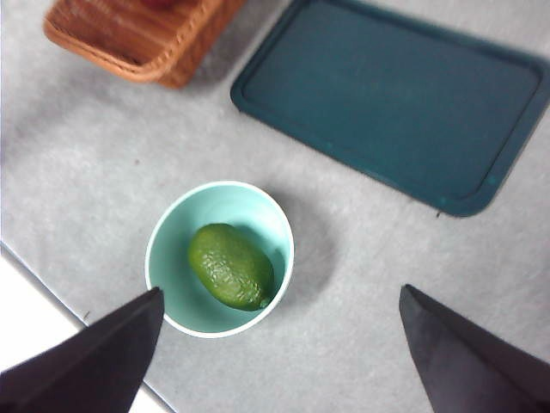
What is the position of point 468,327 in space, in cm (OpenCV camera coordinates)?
(4.4, 2.9, 9.2)

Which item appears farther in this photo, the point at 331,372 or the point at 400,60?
the point at 400,60

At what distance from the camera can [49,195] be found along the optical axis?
1.396ft

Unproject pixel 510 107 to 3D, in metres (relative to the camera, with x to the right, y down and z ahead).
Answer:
(0.193, -0.083, 0.329)

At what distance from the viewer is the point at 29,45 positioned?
51.6 cm

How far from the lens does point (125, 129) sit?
429 millimetres

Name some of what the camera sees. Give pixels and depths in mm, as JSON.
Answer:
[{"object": "bowl", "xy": [173, 227], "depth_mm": 326}]

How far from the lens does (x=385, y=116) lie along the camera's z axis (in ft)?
1.164

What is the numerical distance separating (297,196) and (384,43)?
17.4 centimetres

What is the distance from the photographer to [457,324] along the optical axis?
9.4 centimetres

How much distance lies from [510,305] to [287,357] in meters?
0.173

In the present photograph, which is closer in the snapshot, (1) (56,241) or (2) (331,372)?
(2) (331,372)

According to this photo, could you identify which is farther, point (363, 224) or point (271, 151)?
point (271, 151)

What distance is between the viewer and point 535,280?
287mm

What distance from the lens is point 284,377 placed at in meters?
0.309

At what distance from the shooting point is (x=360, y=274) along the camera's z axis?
1.047 feet

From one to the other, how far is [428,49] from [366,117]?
8.8 cm

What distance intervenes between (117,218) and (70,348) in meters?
0.333
